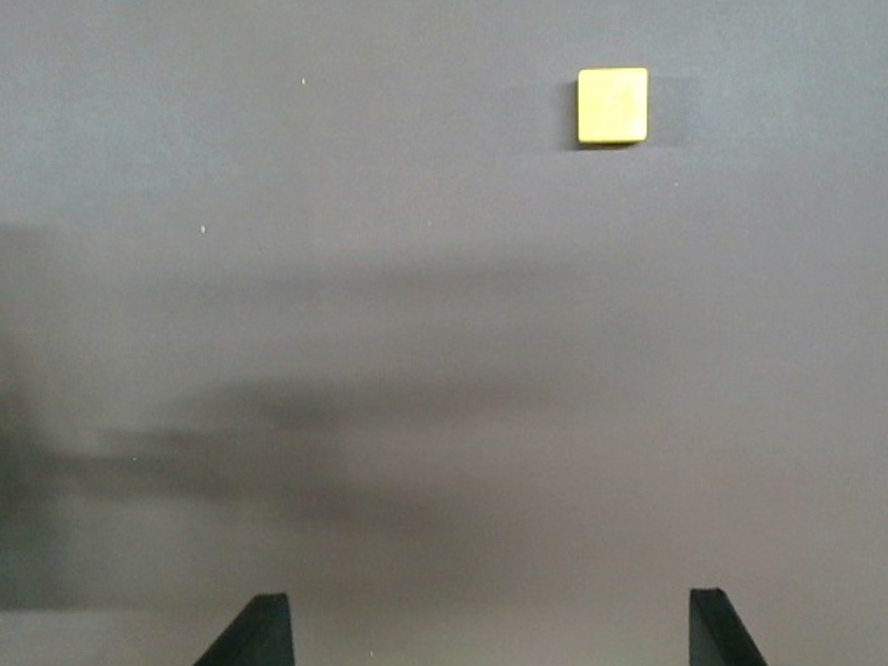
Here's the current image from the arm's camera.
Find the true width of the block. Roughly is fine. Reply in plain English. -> About 5 cm across.
